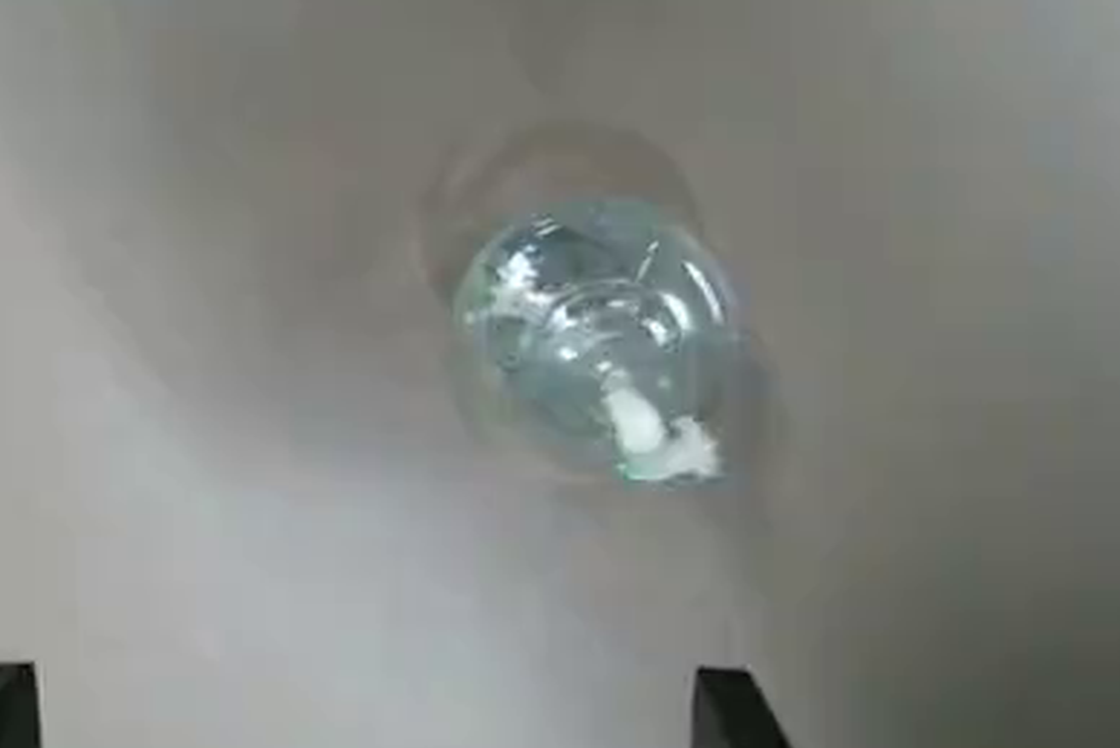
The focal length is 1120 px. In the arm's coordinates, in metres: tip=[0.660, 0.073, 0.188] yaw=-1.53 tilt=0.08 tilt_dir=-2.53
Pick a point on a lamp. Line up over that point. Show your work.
Lamp: pixel (604, 336)
Spot straight below the gripper: (388, 371)
Error right in the picture ≈ 0.065 m
Error up in the picture ≈ 0.010 m
Picture right, in the arm's axes = (cos(yaw), sin(yaw)) = (cos(-1.53), sin(-1.53)) = (0.041, -0.999)
Picture up, in the arm's axes = (-sin(yaw), cos(yaw)) = (0.999, 0.041)
Move = error right × picture right + error up × picture up = 0.065 × (0.041, -0.999) + 0.010 × (0.999, 0.041) = (0.013, -0.065) m
New position = tip + move = (0.660, 0.073) + (0.013, -0.065) = (0.673, 0.008) m
Length of the move = √(0.013² + (-0.065)²) = 0.066 m
Lined up already (within 0.02 m)? 0.066 ≥ 0.02, so no
